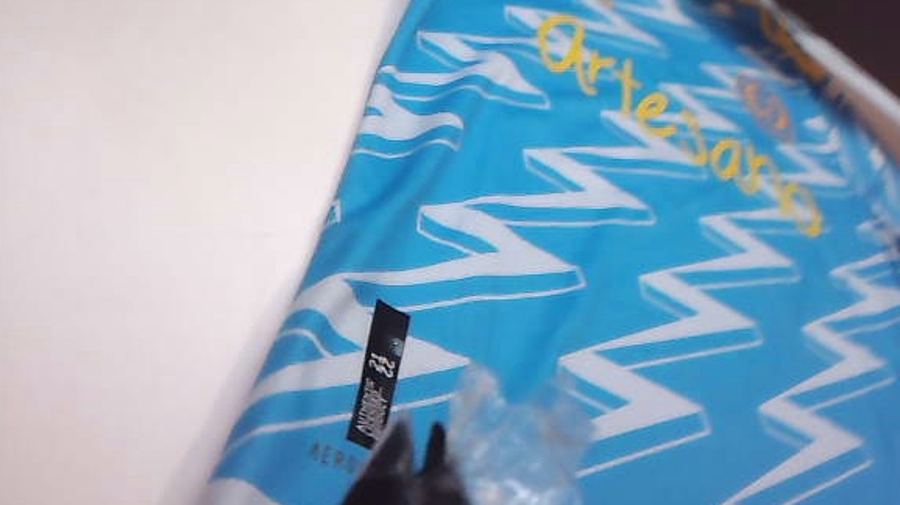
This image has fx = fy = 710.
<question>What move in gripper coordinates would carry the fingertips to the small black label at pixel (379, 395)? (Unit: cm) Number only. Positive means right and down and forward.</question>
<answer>[-3.0, 11.1, 11.3]</answer>
